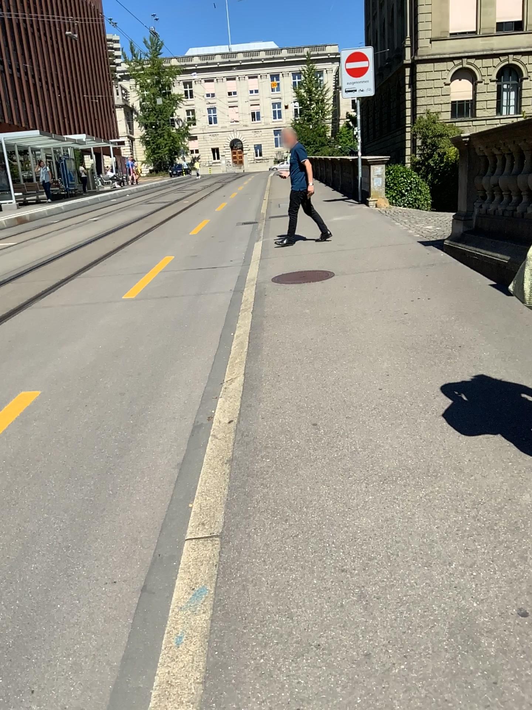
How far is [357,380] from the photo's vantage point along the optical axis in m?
3.66

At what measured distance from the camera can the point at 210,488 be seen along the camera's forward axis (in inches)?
105

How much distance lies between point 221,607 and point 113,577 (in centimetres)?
54

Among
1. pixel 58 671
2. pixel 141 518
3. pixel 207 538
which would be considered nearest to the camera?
pixel 58 671

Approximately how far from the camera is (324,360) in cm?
401

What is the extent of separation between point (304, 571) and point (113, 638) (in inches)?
26.6

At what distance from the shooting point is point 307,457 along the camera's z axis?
110 inches

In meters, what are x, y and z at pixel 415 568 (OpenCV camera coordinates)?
(0.50, 0.73, 2.01)

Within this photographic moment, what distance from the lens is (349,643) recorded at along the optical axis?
1.74 metres

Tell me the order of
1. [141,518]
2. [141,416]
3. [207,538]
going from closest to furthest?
[207,538] → [141,518] → [141,416]

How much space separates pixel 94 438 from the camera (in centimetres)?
347

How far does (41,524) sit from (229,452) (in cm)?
92

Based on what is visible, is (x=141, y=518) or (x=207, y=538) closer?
(x=207, y=538)

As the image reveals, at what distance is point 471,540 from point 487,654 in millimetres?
498

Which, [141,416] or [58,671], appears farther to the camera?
[141,416]

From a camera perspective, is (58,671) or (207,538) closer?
(58,671)

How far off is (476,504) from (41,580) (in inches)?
67.6

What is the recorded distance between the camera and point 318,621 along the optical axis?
1834 millimetres

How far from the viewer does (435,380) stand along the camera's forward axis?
358cm

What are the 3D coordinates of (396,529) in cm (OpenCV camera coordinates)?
(48, 66, 221)

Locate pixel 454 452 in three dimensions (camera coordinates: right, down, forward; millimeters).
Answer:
(858, 454, 2711)

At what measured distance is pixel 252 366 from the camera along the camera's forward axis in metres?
4.05

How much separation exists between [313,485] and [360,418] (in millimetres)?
686
